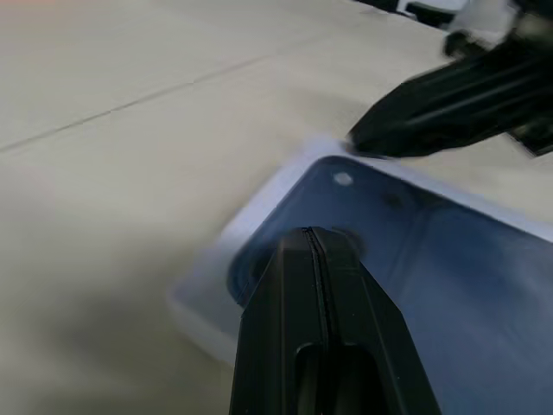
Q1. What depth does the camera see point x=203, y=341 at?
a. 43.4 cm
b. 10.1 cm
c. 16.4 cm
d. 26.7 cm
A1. b.

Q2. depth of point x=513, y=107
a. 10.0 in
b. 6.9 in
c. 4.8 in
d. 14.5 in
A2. c.

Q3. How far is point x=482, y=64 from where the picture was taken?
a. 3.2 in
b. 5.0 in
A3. b.

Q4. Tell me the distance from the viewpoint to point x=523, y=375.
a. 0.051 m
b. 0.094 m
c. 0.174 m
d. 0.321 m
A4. b.

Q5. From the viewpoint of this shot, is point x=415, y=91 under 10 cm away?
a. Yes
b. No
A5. b.

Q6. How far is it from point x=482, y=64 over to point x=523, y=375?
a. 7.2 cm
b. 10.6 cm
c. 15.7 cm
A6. b.

